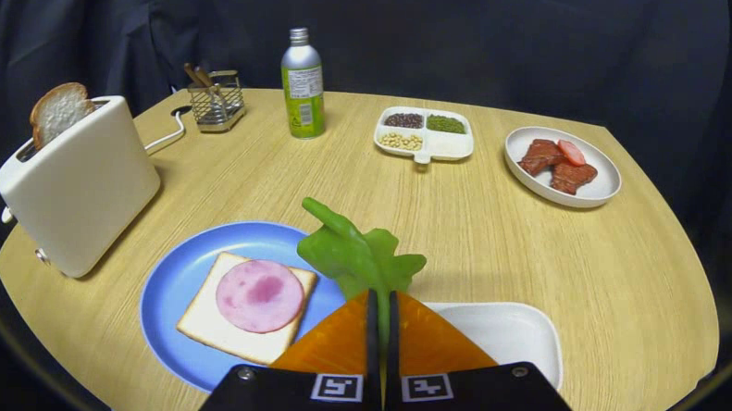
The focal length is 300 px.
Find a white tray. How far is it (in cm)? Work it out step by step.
Position in the image: (444, 146)
Edges: (375, 130), (473, 142)
Apparent size = sqrt((473 - 375)^2 + (142 - 130)^2) = 99 px
Physical size: about 16.3 cm
Distance from the camera = focal length * physical size / apparent size = 300 * 16.3 / 99 = 49.4 cm
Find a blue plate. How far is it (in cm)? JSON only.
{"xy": [202, 364], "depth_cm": 15.9}
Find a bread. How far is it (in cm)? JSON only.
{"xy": [205, 327], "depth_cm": 18.4}
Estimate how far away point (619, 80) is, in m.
0.556
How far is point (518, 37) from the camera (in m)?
0.571
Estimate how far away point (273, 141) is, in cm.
49.1
